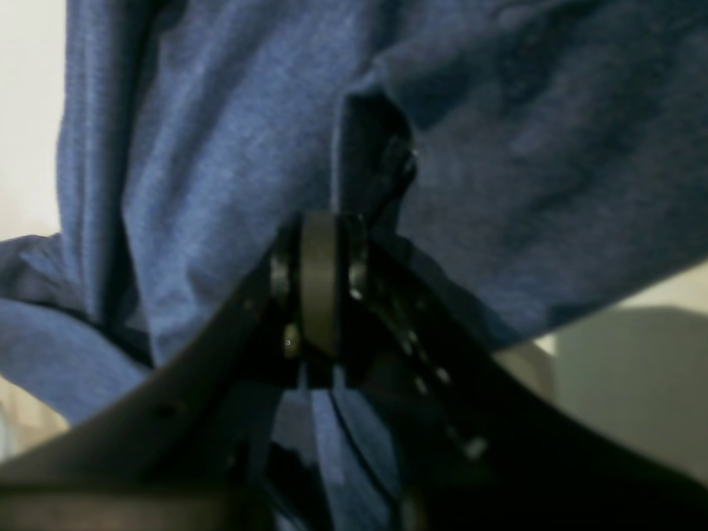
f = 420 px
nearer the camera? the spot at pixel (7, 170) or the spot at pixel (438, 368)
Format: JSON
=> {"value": "spot at pixel (438, 368)"}
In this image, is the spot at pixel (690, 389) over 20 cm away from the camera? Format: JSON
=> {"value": false}
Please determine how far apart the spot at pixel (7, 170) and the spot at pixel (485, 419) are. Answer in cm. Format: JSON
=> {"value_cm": 32.4}
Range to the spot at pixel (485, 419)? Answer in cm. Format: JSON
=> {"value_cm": 5.6}
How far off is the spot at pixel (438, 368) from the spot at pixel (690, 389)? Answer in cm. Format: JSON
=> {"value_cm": 9.5}
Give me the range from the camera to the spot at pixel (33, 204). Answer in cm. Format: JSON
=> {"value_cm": 24.9}
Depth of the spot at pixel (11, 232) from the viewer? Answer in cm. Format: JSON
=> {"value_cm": 26.6}
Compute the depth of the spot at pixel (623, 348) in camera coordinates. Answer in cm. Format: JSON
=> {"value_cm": 11.9}
